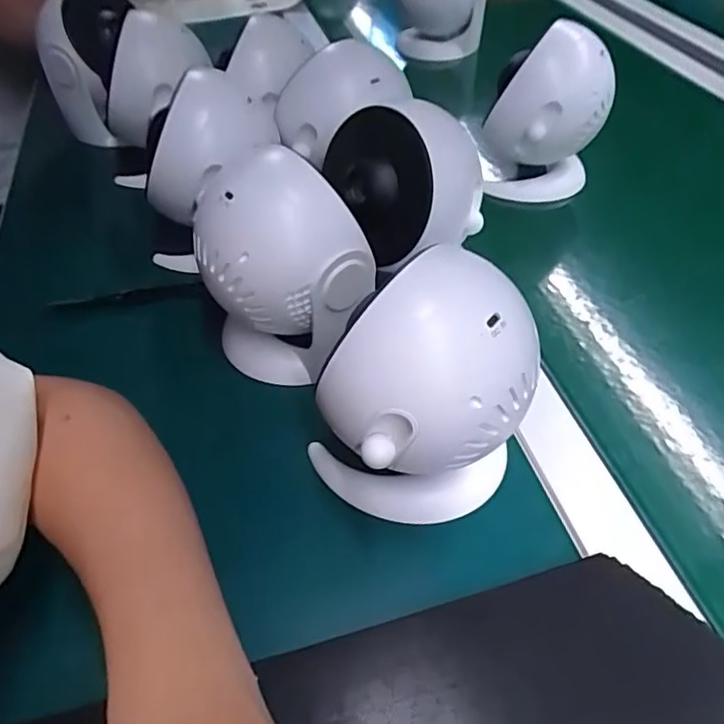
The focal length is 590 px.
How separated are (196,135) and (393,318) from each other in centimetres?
24.1

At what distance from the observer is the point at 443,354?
10.10 inches

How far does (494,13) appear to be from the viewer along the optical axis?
78.9 cm

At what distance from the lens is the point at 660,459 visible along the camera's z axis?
0.361 m

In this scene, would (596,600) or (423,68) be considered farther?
(423,68)

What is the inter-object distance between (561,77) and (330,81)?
0.686ft

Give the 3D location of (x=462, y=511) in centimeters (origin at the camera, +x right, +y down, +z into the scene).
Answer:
(5.7, 8.4, 33.1)

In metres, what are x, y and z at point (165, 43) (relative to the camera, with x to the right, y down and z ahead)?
(-0.161, -0.261, 0.480)

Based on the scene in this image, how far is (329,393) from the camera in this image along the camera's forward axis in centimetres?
28.0

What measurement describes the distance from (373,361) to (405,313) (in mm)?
26

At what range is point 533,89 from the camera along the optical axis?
1.662 ft

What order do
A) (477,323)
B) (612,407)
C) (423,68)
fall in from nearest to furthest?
(477,323)
(612,407)
(423,68)

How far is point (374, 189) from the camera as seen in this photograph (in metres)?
0.400

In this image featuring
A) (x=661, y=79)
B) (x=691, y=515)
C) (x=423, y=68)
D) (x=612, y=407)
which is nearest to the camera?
(x=691, y=515)

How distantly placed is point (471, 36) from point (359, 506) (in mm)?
714

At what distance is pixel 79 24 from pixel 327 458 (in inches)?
21.26

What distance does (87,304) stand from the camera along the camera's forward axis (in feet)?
1.473

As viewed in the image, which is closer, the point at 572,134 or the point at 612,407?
the point at 612,407

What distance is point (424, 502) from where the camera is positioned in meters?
0.328

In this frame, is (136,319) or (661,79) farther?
(661,79)

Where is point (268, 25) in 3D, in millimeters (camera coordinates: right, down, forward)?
(-77, -276, 482)

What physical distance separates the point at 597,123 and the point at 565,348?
0.225 meters

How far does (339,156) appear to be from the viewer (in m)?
0.414
